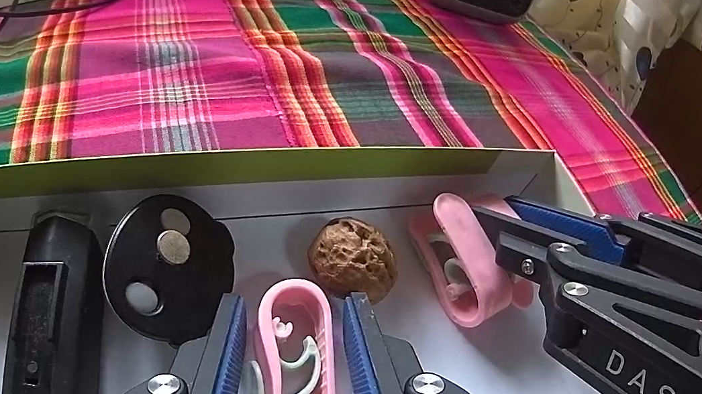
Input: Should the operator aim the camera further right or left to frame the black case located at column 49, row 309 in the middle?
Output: left
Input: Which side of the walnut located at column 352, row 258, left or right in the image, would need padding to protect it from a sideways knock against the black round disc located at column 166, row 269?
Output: left
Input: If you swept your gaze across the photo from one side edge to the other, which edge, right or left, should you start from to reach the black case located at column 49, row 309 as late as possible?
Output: right
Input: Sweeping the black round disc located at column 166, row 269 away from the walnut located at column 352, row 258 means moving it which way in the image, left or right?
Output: left
